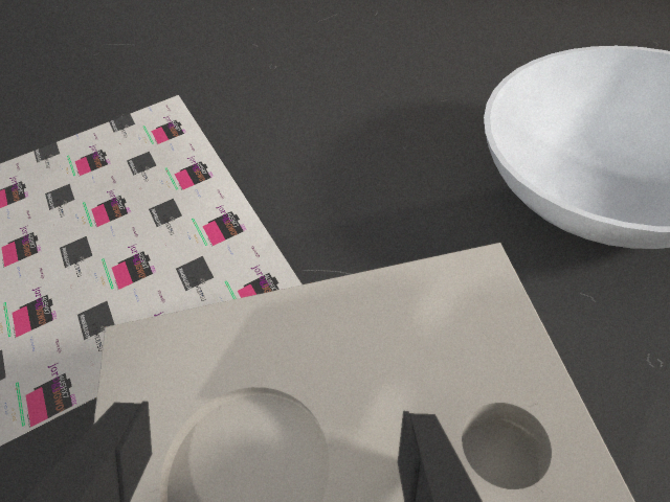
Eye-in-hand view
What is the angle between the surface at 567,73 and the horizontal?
65°.
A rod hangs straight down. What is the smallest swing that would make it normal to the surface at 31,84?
0°.
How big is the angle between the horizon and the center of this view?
50°.
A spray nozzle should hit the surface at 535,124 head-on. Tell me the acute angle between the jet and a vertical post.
44°.
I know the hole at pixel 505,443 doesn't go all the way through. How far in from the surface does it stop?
0.018 metres.
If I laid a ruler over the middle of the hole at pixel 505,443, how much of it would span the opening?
0.025 metres.
